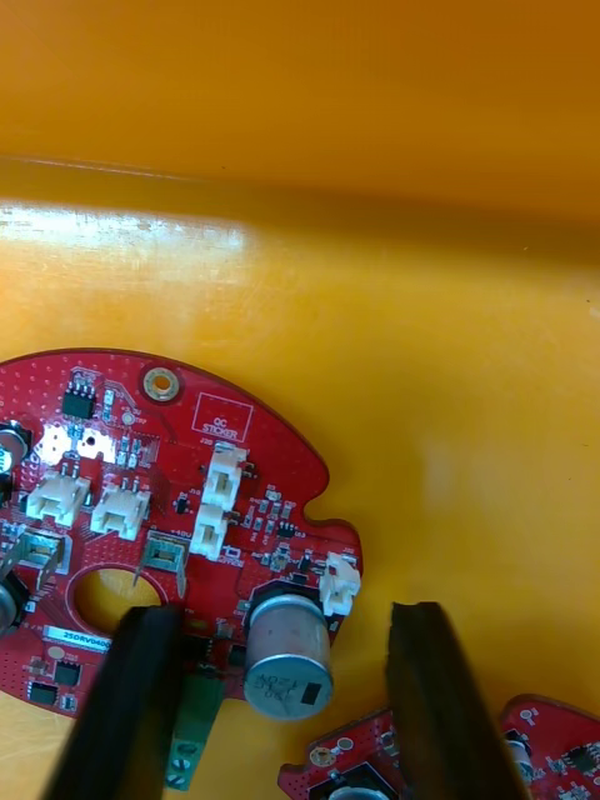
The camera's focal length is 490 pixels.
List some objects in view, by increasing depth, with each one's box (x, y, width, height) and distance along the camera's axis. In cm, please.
red circuit board: [0, 350, 362, 365], 8.8 cm
red circuit board: [279, 710, 125, 90], 11.0 cm

